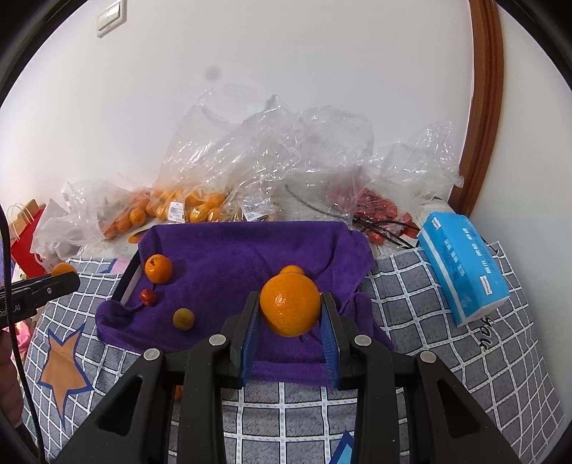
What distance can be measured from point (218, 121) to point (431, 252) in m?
0.37

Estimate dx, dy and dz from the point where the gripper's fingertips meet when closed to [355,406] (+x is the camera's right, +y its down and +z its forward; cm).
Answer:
(6.2, 12.2, 3.4)

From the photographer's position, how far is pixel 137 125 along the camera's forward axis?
1.124 feet

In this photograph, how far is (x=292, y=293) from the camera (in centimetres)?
10.2

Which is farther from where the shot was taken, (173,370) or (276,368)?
(276,368)

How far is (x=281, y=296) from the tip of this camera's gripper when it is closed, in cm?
3.0

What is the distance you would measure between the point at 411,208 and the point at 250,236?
286 mm

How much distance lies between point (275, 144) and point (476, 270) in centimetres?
31.5

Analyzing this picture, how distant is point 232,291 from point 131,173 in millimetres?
417

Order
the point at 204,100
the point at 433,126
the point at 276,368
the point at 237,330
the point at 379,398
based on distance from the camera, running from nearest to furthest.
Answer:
the point at 379,398 → the point at 237,330 → the point at 276,368 → the point at 204,100 → the point at 433,126

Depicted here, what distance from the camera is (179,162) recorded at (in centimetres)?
34.3

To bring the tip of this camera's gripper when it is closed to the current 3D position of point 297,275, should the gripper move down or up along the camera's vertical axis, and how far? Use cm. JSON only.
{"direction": "up", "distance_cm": 2.0}

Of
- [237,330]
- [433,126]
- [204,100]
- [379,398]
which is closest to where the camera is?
[379,398]

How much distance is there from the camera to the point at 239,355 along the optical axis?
7.0cm

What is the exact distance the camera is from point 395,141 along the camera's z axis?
1.238 ft

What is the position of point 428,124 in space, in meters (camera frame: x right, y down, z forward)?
(0.288, -0.248, 0.345)

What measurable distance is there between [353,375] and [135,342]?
24.2 centimetres

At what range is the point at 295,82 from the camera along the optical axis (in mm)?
315

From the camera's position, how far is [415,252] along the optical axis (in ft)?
0.94

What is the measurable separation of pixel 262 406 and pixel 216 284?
0.17 metres

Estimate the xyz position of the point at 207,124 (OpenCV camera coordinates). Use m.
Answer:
(-0.130, -0.187, 0.293)

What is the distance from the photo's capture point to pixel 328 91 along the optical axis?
1.063ft

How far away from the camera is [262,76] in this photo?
307 millimetres

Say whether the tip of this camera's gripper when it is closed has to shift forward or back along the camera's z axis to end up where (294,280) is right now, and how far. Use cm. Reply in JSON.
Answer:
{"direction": "back", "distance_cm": 2.1}

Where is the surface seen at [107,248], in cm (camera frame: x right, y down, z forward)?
(-38.7, 1.3, 34.8)

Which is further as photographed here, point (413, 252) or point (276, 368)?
point (413, 252)
